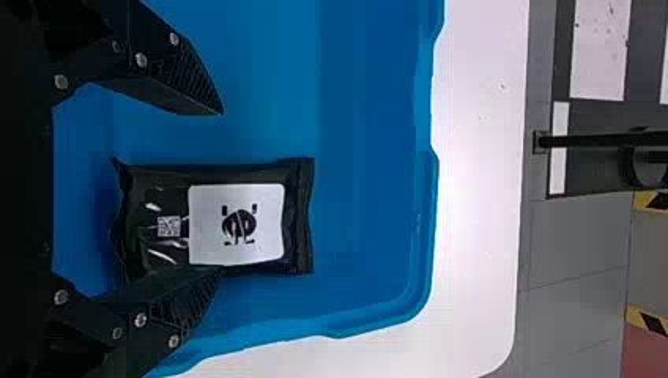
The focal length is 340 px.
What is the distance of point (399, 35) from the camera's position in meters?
0.246

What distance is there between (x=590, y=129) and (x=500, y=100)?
164.2 cm

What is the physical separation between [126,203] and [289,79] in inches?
5.59

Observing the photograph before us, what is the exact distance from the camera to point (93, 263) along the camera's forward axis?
22.0cm

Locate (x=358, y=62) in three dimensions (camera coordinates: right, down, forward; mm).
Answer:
(16, -104, 281)

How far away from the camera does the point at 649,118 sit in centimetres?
180.7

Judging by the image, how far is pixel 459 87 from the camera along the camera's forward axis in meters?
0.332

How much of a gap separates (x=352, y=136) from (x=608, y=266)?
6.982ft

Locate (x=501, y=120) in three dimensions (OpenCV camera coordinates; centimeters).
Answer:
(17.2, -7.1, 35.9)

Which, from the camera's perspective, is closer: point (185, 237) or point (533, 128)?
point (185, 237)

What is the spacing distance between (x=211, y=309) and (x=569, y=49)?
72.40 inches

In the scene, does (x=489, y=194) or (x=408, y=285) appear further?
(x=489, y=194)

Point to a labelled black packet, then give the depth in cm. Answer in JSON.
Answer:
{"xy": [237, 255], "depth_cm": 23.7}

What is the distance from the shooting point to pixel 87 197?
21.6 centimetres

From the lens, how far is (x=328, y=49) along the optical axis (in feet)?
0.898

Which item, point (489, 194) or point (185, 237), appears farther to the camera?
point (489, 194)

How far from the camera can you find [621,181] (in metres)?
1.771

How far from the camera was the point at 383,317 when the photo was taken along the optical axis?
0.237 m
